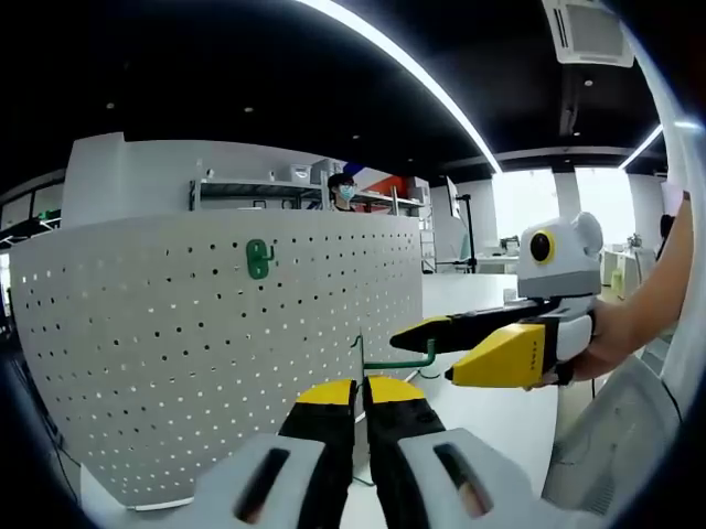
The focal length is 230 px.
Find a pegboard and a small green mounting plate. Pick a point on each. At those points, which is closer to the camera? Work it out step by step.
Pegboard: pixel (168, 357), depth ≈ 16.7 cm
Small green mounting plate: pixel (256, 250), depth ≈ 24.5 cm
Depths: 16.7 < 24.5
Closer to the camera: pegboard
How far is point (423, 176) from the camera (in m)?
4.965
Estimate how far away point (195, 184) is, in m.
1.635
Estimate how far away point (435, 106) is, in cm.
254.4
